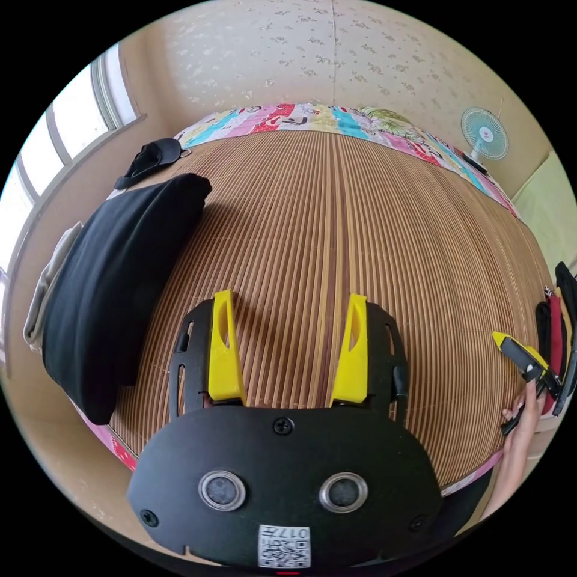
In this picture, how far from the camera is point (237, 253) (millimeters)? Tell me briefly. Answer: The distance from the camera to point (237, 253) is 201 millimeters.
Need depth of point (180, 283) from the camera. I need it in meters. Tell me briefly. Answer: From where the picture was taken, point (180, 283) is about 0.189 meters away.
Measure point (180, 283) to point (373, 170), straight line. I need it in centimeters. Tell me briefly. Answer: Point (373, 170) lies at a distance from point (180, 283) of about 42.0 centimeters.
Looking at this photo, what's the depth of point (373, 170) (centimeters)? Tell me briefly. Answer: The z-distance from the camera to point (373, 170) is 28.4 centimeters.
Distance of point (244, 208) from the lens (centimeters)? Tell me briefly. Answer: The range from the camera to point (244, 208) is 23.4 centimeters.
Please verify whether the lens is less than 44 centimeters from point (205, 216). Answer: yes
